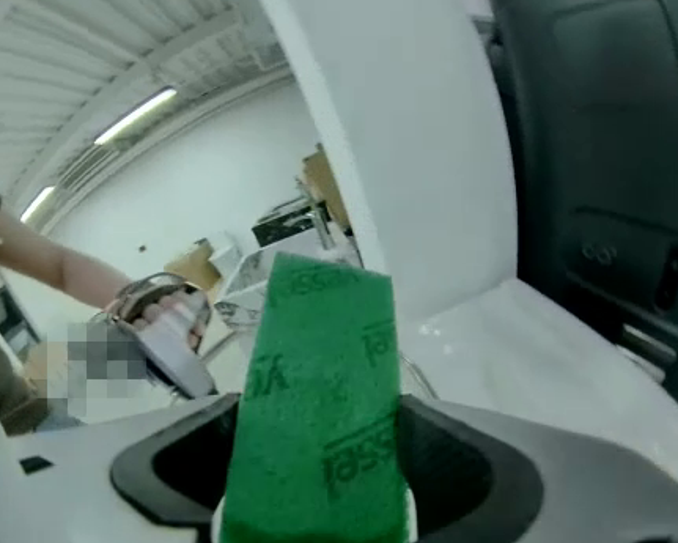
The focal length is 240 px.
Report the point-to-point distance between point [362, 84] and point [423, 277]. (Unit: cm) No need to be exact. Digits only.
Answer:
28
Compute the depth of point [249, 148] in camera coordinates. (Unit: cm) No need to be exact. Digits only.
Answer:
331
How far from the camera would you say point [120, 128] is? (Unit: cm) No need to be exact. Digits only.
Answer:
195
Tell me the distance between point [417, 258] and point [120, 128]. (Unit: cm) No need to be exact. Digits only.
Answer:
362
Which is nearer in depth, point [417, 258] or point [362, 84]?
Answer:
point [362, 84]
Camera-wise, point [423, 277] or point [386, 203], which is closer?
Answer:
point [386, 203]
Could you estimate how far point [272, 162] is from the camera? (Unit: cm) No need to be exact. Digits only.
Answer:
340
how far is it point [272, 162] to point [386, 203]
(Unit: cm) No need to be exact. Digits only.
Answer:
364
